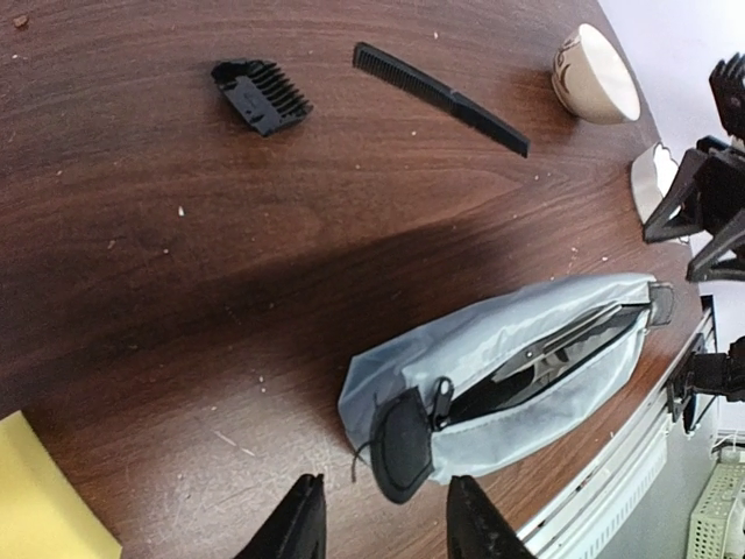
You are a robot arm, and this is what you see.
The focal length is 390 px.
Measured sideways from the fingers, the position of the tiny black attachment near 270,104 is 6.5 centimeters to the left.
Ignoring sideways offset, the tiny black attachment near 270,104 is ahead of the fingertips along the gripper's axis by 15.8 centimeters.
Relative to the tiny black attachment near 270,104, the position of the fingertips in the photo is lower.
